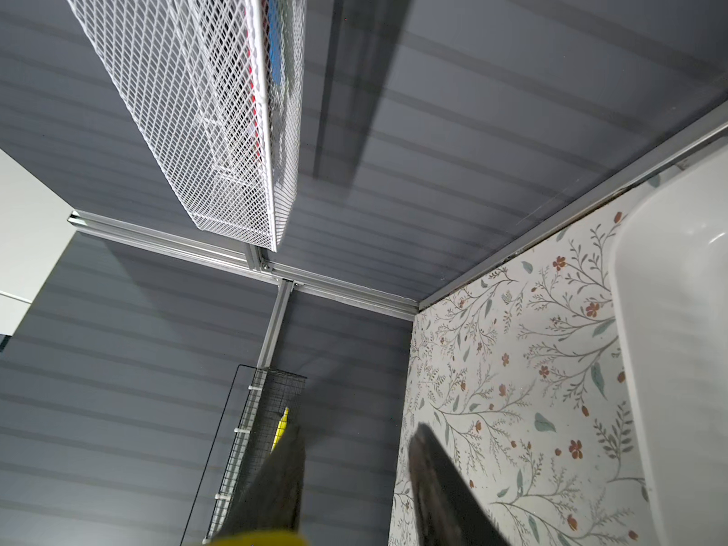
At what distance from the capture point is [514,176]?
0.40 meters

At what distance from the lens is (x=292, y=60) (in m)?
0.23

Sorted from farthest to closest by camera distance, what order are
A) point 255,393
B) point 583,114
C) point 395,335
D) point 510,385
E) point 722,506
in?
point 395,335 > point 255,393 > point 510,385 > point 583,114 > point 722,506

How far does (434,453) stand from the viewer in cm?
7.8

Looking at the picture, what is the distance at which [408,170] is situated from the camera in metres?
0.42

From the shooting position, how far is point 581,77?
276mm

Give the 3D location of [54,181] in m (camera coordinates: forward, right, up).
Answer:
(0.643, -0.670, 0.186)

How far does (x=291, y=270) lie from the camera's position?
844 mm

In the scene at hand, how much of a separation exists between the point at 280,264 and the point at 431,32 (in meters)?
0.67

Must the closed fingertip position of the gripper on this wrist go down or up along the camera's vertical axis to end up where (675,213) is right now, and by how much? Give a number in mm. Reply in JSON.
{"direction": "up", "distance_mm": 89}

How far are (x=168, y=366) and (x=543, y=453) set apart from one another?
0.78 meters

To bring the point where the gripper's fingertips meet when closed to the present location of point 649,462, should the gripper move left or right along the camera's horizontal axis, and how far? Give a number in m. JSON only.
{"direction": "right", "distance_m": 0.180}

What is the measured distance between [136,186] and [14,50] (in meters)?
0.27

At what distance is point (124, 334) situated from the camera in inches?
28.85

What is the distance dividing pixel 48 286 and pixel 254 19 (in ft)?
3.05

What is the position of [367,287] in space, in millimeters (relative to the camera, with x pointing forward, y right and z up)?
(885, 7, -38)

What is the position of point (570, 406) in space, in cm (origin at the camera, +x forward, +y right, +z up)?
(32.8, 21.6, -13.0)

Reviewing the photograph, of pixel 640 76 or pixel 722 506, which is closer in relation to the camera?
pixel 722 506

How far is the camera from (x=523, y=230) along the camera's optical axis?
50.0cm

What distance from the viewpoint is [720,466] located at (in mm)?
199

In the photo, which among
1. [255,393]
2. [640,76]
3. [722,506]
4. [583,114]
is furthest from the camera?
[255,393]

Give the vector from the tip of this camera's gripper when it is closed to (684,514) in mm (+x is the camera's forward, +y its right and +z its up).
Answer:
(90, 189, -83)

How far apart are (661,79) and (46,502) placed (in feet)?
3.71

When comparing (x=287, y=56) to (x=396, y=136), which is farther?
(x=396, y=136)

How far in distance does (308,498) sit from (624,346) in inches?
29.05

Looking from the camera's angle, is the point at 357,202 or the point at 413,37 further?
the point at 357,202

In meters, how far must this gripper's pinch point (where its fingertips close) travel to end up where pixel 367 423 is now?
0.77
